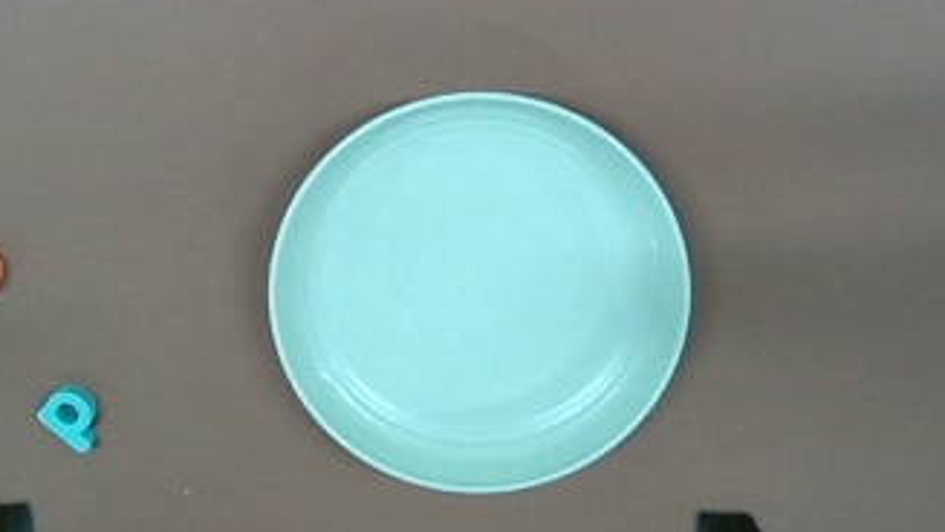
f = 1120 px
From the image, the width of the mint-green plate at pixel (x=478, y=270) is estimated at 0.199 meters.
